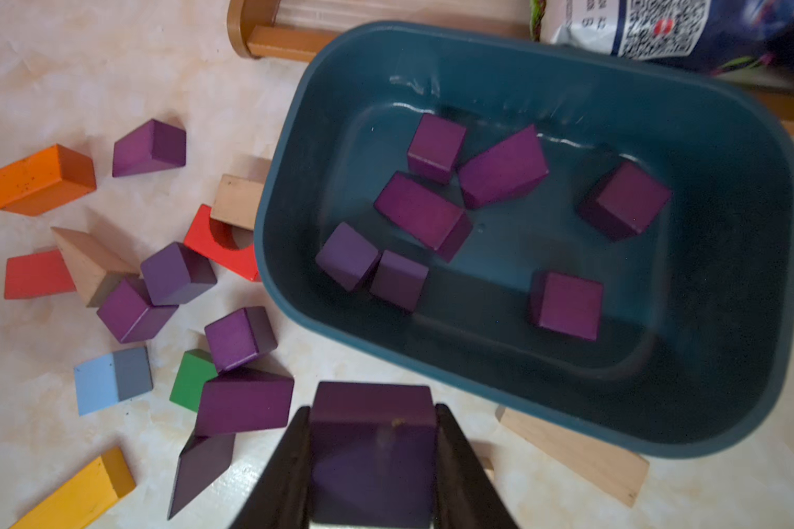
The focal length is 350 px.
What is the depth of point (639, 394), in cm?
18.7
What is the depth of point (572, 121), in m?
0.219
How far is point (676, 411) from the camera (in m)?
0.165
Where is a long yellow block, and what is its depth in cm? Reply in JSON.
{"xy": [95, 489], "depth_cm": 22.8}
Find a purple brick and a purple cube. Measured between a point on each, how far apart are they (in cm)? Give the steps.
Purple brick: at (416, 207), depth ≈ 22.5 cm
Purple cube: at (507, 170), depth ≈ 21.0 cm
Offset across the image ≈ 5.6 cm
Depth offset = 22.5 − 21.0 = 1.5 cm
Total distance = √(offset across the image² + depth offset²) = √(5.6² + 1.5²) = 5.8 cm
